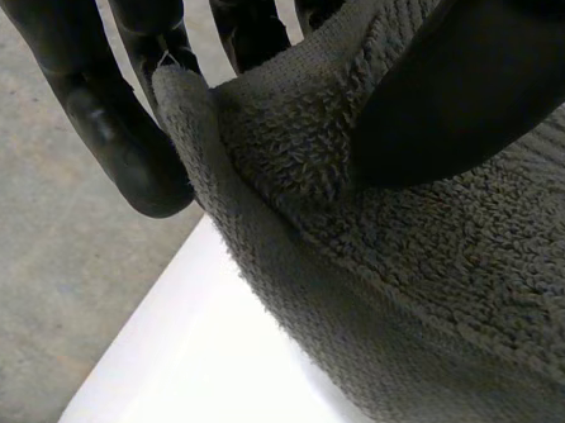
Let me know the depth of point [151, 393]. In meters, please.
Around 0.392 meters.

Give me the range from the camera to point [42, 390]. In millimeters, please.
Around 535 millimeters.

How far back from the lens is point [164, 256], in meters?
Around 0.556 meters.

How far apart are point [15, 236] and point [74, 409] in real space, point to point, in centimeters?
Around 18.9 centimeters.

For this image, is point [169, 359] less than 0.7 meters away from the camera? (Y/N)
Y.

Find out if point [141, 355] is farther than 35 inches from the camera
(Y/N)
N.

